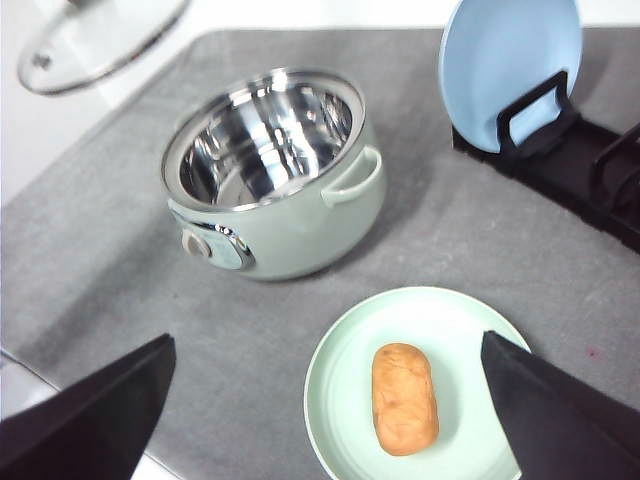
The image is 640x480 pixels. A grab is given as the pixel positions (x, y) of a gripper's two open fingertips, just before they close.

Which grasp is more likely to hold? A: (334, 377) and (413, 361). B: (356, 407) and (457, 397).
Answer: B

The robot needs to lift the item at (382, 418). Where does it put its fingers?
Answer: [[363, 403], [449, 396]]

